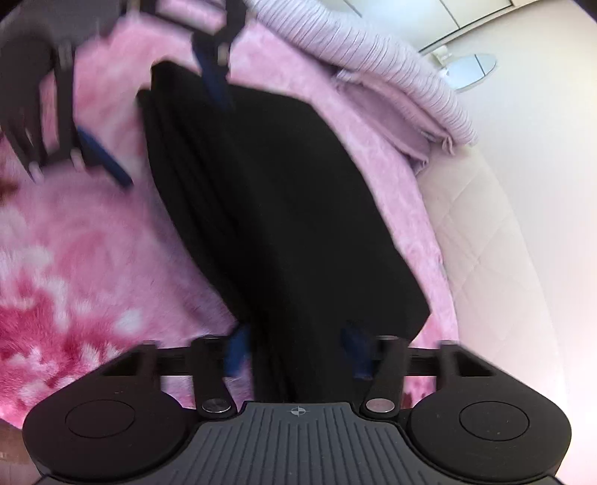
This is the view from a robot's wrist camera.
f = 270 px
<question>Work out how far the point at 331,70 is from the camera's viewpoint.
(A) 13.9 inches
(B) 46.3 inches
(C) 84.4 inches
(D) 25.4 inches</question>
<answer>(D)</answer>
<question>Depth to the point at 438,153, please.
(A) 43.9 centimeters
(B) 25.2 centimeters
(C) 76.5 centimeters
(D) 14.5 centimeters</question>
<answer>(C)</answer>
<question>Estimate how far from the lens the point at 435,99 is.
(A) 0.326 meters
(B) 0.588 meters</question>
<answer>(B)</answer>
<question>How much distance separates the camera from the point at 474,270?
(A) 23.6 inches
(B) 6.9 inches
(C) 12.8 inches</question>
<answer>(A)</answer>
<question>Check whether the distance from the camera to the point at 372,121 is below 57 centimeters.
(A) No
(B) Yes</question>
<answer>(A)</answer>
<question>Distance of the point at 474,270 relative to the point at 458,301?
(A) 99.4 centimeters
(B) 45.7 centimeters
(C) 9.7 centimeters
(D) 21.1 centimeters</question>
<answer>(C)</answer>
